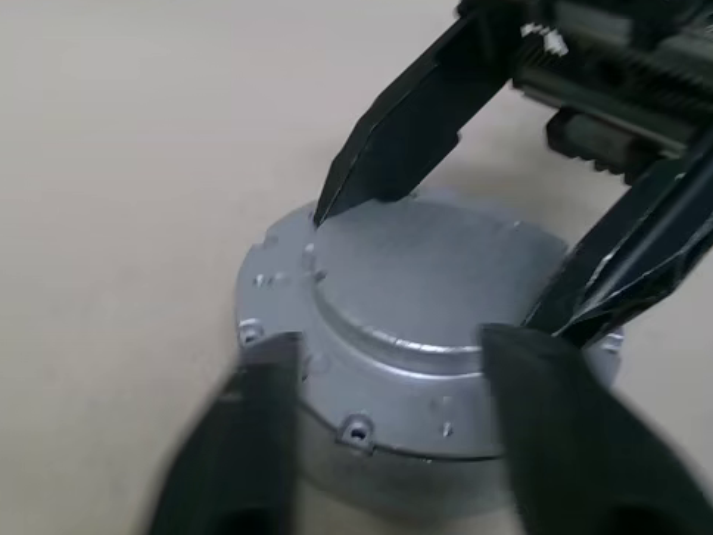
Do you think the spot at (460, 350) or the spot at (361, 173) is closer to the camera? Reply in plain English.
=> The spot at (460, 350) is closer.
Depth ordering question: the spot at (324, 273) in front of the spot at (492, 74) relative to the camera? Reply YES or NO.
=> YES
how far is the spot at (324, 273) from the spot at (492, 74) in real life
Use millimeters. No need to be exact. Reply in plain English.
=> ~79 millimeters
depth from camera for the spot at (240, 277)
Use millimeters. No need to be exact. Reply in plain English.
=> Maybe 151 millimeters.
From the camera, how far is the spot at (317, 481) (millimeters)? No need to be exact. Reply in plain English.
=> Approximately 136 millimeters.
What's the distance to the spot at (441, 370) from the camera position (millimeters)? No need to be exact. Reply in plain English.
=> Maybe 131 millimeters.
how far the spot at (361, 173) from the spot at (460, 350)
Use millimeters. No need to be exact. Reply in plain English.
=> Approximately 58 millimeters.
